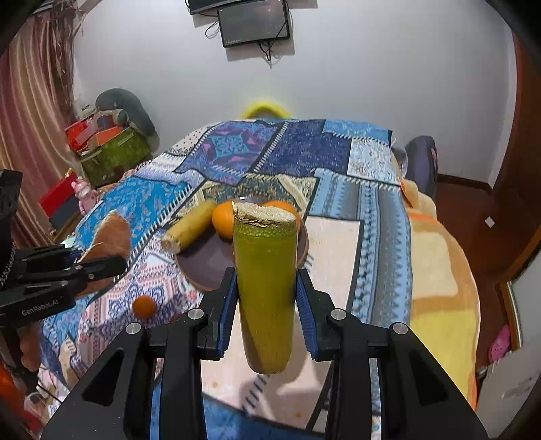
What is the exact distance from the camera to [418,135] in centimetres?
105.4

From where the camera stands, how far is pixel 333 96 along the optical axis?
1049 millimetres

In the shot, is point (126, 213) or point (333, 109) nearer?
point (126, 213)

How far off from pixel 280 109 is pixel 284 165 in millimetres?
922

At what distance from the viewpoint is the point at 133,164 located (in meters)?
1.31

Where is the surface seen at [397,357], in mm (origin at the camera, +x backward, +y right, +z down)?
(-50, 45, 45)

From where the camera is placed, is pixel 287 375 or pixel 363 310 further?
pixel 363 310

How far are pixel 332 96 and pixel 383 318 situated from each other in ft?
4.12

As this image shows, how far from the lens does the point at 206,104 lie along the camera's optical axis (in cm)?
120.8

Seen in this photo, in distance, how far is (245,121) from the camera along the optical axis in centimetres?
60.5

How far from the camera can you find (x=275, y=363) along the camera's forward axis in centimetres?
11.0

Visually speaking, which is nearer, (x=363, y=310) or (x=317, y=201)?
(x=363, y=310)

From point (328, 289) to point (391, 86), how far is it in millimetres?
1323

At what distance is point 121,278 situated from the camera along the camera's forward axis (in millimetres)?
282

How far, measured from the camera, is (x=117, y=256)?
0.14m

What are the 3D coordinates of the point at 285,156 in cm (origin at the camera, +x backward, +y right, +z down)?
(-47.8, 5.0, -16.1)

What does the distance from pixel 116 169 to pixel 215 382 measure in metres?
1.24

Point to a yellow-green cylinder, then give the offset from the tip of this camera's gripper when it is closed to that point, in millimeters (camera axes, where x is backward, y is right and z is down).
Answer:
(265, 284), offset (30, 0, -7)
